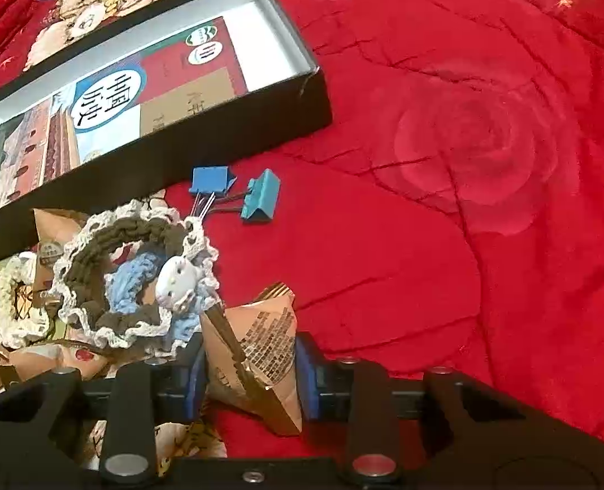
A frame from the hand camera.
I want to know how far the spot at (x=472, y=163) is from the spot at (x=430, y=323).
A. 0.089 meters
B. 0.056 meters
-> A
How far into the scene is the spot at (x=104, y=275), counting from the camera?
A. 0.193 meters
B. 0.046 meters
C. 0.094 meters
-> A
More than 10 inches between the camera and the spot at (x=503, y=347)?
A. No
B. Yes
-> A
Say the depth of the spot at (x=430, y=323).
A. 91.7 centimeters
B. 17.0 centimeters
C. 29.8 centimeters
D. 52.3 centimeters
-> B
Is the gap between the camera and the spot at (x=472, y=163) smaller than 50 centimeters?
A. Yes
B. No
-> A
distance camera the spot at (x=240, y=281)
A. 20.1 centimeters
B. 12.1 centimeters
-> A
